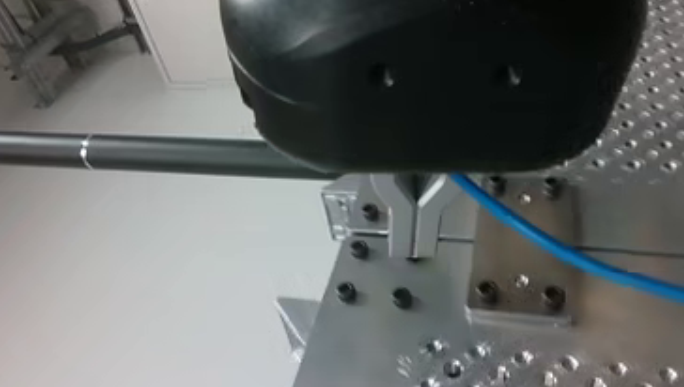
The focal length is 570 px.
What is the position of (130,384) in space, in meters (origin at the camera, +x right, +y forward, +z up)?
(-0.398, 1.089, -0.360)

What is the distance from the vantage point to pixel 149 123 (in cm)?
174.4

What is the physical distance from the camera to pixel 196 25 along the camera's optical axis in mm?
1702

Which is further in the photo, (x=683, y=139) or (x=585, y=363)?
(x=683, y=139)

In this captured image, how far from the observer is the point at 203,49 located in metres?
1.75

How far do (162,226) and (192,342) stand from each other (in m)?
0.37

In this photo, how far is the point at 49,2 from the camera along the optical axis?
1935mm

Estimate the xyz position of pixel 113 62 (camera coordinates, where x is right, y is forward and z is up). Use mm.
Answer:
(-797, 2068, 455)

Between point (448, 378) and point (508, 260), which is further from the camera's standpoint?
point (508, 260)

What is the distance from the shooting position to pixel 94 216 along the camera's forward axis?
1473 mm

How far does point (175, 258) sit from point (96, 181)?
429 millimetres

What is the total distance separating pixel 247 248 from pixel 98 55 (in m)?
1.18

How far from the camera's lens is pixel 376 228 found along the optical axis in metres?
0.33

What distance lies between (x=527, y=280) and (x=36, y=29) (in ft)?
6.67

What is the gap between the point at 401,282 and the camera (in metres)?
0.30

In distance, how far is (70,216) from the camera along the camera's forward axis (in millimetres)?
1490

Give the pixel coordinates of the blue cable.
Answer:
[606, 267]

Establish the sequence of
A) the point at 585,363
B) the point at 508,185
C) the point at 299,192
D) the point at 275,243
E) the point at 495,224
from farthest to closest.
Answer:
the point at 299,192
the point at 275,243
the point at 508,185
the point at 495,224
the point at 585,363
